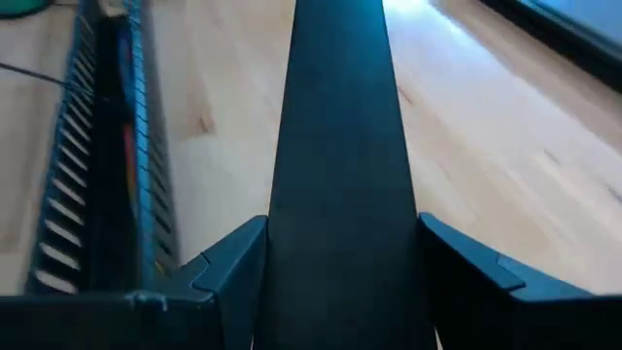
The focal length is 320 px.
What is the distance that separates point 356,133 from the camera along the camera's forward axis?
114mm

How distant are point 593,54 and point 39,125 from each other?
19.12 inches

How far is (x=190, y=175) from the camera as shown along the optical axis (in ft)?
0.737

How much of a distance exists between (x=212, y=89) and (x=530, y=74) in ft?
0.961

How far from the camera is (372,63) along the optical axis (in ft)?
0.443

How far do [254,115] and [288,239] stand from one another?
0.188 meters

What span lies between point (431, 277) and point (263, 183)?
151 mm

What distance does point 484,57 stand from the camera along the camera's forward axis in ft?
1.007

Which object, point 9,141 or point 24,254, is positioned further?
point 9,141

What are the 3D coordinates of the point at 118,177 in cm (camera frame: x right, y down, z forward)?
(-13.6, 0.1, 21.9)

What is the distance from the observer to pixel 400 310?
8.1 centimetres

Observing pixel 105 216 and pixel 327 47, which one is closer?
pixel 327 47

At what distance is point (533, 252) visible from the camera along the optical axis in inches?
7.33

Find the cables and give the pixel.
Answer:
[126, 146]

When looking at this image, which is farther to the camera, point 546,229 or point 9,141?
point 9,141

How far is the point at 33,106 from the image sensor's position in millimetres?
274

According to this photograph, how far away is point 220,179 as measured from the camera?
0.223 metres

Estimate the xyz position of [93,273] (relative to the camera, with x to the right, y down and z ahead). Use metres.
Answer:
(-0.126, 0.056, 0.180)
